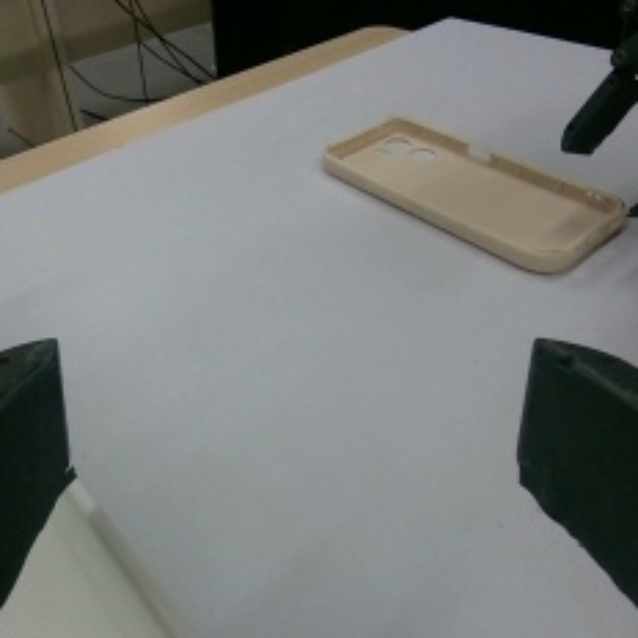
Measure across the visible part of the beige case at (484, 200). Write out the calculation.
Physical span ≈ 17.2 cm
Opposite edges: (336, 146), (600, 243)
Apparent span = √((600 - 336)² + (243 - 146)²) = 281 px
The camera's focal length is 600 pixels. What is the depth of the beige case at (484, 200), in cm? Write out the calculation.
Distance = focal length × physical span / apparent span = 600 × 17.2 / 281 = 36.7 cm
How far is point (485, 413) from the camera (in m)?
0.238
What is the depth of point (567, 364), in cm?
8.9
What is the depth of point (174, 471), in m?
0.226
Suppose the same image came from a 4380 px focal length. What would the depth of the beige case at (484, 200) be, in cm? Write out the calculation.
Distance = focal length × physical span / apparent span = 4380 × 17.2 / 281 = 268.1 cm
